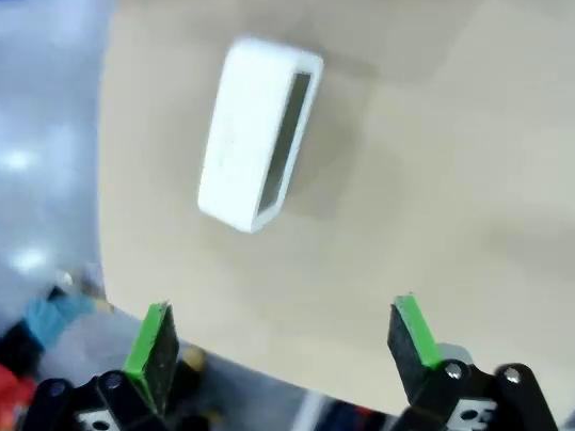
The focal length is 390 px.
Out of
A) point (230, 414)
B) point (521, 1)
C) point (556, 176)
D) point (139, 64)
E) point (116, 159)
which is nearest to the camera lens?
point (521, 1)

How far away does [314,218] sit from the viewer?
0.335m

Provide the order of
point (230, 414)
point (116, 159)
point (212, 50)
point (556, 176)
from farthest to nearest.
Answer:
point (230, 414)
point (116, 159)
point (212, 50)
point (556, 176)

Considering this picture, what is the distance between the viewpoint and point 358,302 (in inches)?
13.76

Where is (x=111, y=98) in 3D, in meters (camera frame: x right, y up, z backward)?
(-0.184, 0.121, -0.362)

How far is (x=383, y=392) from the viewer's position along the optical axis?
1.237 ft

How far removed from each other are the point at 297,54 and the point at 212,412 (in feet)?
6.528

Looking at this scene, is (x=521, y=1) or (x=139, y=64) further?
(x=139, y=64)

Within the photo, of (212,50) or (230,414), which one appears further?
(230,414)

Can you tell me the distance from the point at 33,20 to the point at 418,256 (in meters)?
1.953

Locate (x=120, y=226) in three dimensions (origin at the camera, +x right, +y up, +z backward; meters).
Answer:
(-0.191, -0.014, -0.415)

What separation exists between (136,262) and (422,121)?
1.118ft

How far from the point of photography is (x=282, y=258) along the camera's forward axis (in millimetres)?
359

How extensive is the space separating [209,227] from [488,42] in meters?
0.298

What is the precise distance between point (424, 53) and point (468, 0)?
0.058 metres

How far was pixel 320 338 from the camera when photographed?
1.237ft

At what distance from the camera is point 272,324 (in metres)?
0.390

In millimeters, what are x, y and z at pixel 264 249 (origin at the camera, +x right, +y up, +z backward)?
(-22, -32, -362)

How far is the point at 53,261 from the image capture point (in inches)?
73.12

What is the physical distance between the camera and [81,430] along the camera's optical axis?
0.085m

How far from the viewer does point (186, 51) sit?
32.1cm

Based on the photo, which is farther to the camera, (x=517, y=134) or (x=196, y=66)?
(x=196, y=66)

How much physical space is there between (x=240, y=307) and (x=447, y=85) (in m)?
0.290
